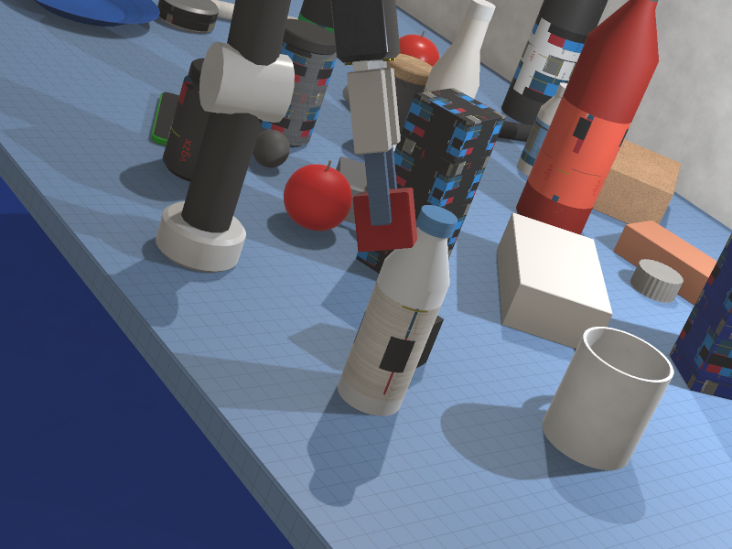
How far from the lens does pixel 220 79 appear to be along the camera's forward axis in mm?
1037

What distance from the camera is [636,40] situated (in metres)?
1.39

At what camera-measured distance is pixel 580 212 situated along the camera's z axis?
58.35 inches

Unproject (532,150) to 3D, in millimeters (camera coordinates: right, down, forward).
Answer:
(224, -166, 1635)

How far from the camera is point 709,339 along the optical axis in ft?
3.99

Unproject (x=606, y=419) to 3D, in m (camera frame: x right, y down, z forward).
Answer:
(0.201, 0.121, 1.019)

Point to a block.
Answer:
(390, 232)

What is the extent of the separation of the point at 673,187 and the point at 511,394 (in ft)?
2.00

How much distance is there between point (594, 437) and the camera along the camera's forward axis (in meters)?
1.03

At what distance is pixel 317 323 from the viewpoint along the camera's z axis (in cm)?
110.5

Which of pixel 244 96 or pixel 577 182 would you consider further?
pixel 577 182

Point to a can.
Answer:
(189, 15)

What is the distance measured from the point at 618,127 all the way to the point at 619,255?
16.3 centimetres

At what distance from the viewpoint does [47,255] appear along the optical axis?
9.547 feet

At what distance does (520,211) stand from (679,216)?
31.5 cm

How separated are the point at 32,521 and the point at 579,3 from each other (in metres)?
1.26

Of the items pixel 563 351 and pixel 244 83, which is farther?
pixel 563 351

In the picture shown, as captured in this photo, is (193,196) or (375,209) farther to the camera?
(193,196)

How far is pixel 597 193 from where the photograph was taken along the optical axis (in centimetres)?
148.5
